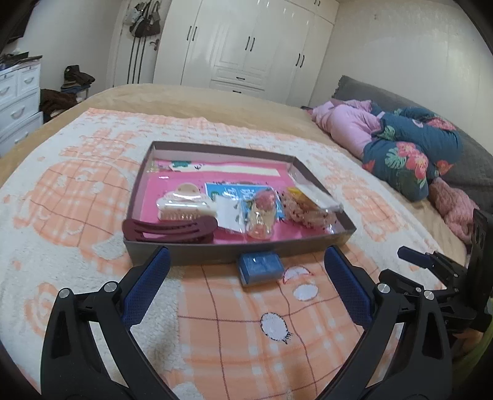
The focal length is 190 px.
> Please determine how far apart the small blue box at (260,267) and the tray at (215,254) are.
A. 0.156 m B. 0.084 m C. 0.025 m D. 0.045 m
D. 0.045 m
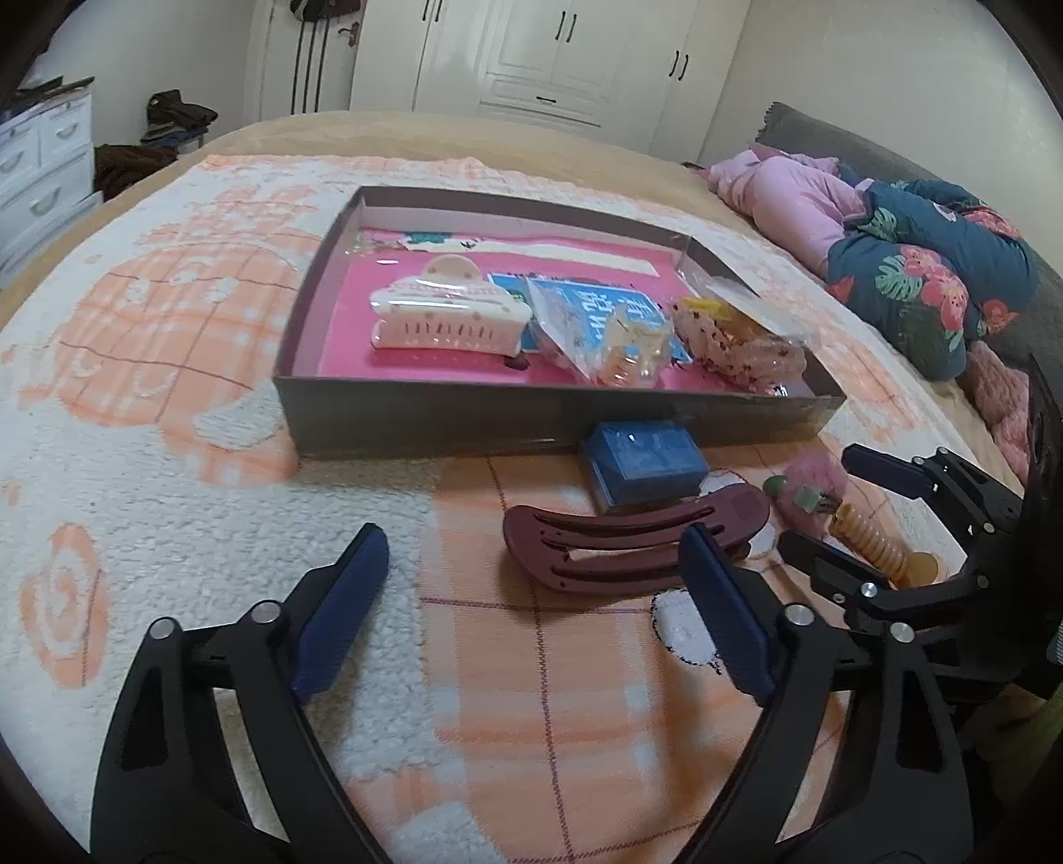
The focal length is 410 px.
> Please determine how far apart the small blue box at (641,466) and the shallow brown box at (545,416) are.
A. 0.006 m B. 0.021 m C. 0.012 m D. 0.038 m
D. 0.038 m
